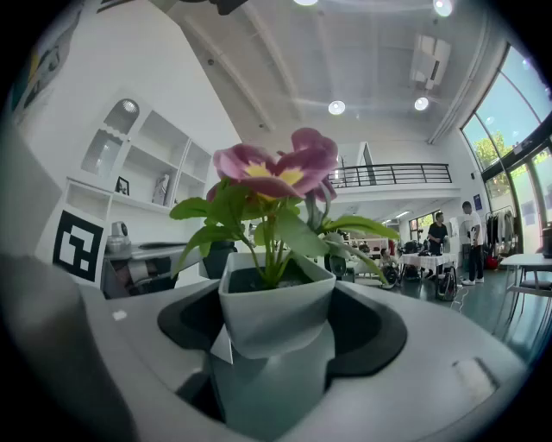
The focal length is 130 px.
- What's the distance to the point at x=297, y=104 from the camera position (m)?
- 3.59 m.
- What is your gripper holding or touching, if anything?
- The gripper appears to be around a white pot with a flowering plant in it.
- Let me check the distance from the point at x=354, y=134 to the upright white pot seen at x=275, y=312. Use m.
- approx 5.89 m
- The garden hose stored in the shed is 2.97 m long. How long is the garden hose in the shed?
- 2.97 m
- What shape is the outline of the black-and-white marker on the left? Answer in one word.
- Square
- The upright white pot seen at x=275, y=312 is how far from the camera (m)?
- Depth: 0.07 m.
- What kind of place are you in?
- A large, high-ceilinged indoor room
